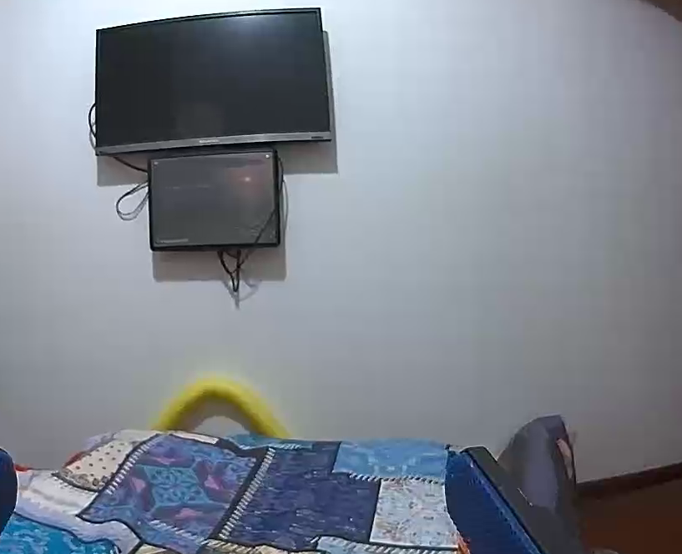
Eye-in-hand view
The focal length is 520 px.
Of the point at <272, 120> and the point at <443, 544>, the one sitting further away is the point at <272, 120>.
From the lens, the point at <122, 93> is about 1.41 meters away.
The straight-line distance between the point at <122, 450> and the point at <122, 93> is 1.11 meters.
